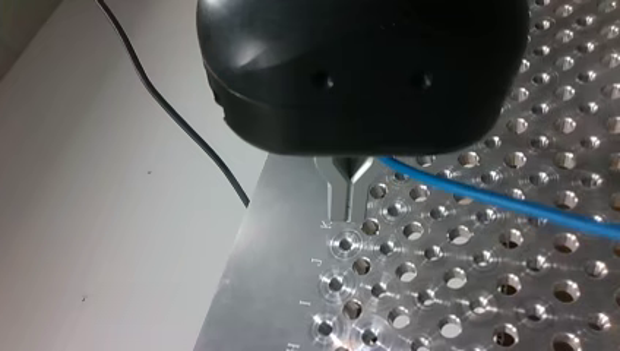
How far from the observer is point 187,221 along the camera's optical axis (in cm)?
118.1

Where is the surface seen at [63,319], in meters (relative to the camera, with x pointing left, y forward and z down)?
(0.646, 1.146, 0.335)

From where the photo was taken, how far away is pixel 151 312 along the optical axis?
1073 millimetres

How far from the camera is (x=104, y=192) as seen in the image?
1350 millimetres

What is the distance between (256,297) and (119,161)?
133.7 cm

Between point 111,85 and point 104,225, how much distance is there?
633mm

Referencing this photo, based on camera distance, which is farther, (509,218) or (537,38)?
(537,38)

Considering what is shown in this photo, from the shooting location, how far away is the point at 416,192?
0.707 ft

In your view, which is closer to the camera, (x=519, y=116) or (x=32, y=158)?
(x=519, y=116)

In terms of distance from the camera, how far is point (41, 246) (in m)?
1.31

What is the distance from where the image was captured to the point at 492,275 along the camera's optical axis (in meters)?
0.18

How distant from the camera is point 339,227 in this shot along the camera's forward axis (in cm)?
21.7

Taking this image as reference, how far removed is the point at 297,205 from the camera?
23.3cm

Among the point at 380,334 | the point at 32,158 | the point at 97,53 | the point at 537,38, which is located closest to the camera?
the point at 380,334

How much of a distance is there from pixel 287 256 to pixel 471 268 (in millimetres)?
85

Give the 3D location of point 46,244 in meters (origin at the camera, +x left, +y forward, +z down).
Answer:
(0.788, 1.306, 0.163)

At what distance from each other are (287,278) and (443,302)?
72mm

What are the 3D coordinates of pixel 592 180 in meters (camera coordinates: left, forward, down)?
(-0.118, 0.189, -0.004)

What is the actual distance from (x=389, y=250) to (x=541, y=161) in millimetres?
79

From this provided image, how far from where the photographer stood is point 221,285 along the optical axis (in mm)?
221

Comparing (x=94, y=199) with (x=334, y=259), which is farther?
(x=94, y=199)

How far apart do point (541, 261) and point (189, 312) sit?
98.0cm

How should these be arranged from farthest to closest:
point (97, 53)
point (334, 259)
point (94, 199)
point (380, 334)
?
point (97, 53), point (94, 199), point (334, 259), point (380, 334)
